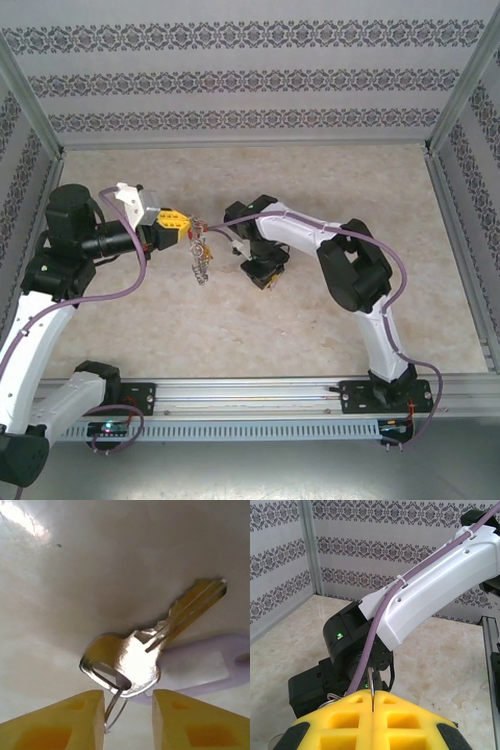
Question: I need the offset from my fingertips to the pale lilac tag seen at <216, 667> along my own left/right, up/down and forward/back axes.
Answer: right: 2.9 cm / up: 0.6 cm / forward: 1.0 cm

Question: Figure out the three-component gripper-frame offset to the brass-and-silver key seen at <138, 651>.
Answer: right: 0.3 cm / up: 1.4 cm / forward: 0.8 cm

